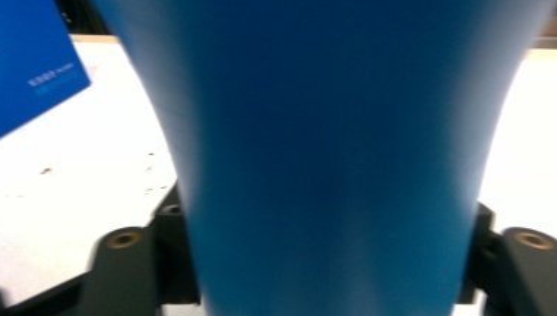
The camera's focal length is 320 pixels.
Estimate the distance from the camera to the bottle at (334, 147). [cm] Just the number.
4.5

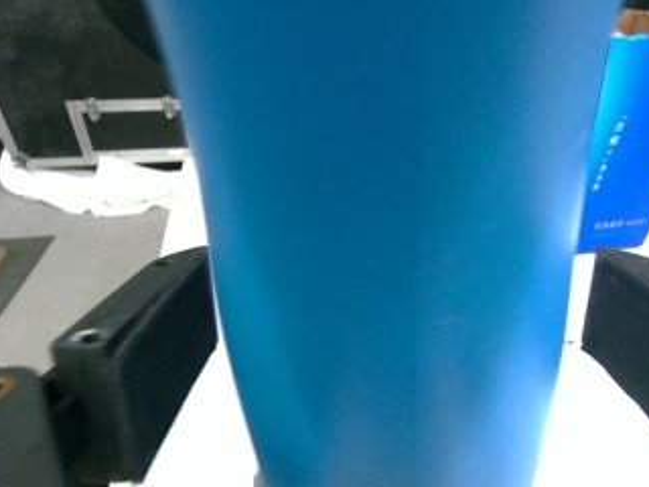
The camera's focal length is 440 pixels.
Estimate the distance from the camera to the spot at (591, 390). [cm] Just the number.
23.3

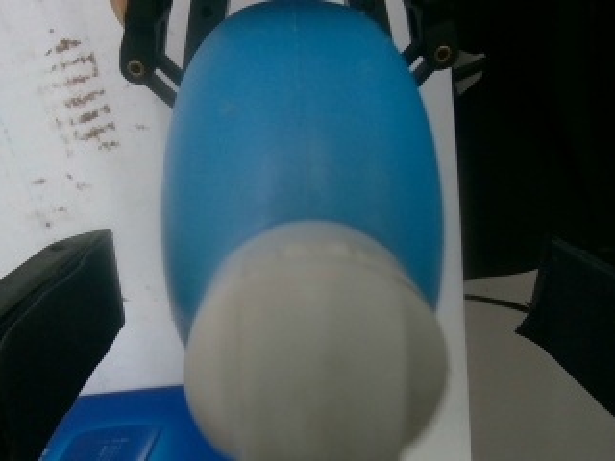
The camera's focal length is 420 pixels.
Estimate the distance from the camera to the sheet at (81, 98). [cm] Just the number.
26.8

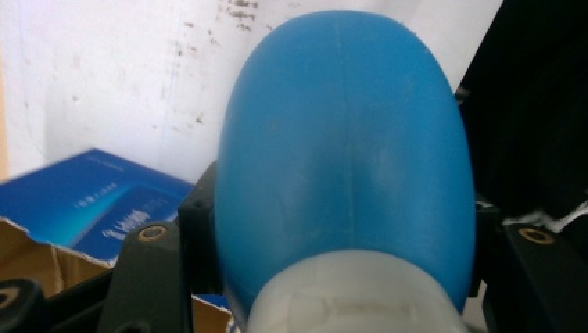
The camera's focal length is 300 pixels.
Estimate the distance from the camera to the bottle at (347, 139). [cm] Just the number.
6.6

